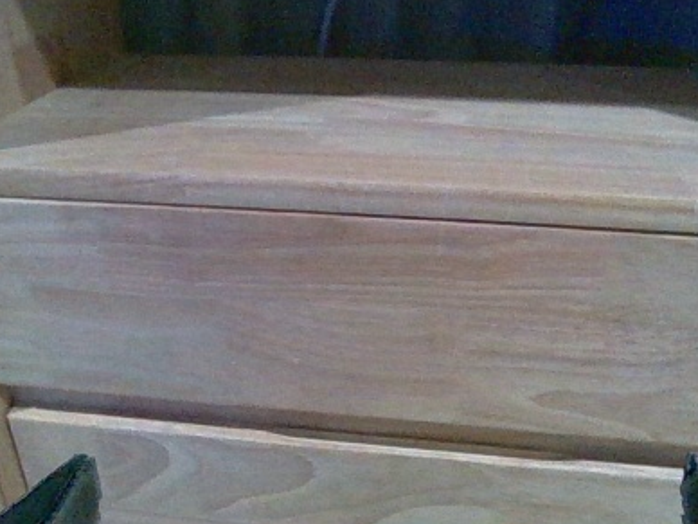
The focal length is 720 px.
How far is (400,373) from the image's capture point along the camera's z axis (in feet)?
1.32

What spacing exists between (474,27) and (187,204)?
0.41m

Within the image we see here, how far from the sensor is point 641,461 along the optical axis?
0.42 meters

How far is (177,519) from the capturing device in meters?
0.49

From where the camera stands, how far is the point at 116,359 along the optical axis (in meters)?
0.42

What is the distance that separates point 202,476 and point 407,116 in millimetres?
271

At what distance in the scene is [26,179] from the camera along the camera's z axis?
37.5 centimetres

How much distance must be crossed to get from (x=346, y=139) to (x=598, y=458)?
9.49 inches

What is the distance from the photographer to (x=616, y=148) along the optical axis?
0.41m

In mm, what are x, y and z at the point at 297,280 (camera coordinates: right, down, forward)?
(-27, 10, 380)

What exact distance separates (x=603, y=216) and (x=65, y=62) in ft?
1.33

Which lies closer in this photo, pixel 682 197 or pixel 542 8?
pixel 682 197

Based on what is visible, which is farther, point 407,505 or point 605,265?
point 407,505

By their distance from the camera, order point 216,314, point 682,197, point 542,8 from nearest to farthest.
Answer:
point 682,197 < point 216,314 < point 542,8

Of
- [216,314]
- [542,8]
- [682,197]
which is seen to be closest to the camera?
[682,197]

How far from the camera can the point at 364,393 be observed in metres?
0.41

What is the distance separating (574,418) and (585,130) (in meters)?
0.17

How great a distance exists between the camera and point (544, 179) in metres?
0.36

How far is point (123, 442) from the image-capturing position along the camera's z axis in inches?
18.03

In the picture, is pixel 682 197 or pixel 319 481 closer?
pixel 682 197

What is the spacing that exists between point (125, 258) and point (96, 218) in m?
0.03

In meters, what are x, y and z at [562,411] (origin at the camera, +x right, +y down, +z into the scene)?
(0.120, 0.085, 0.403)

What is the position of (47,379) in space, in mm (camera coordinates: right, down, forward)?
(-189, 73, 439)
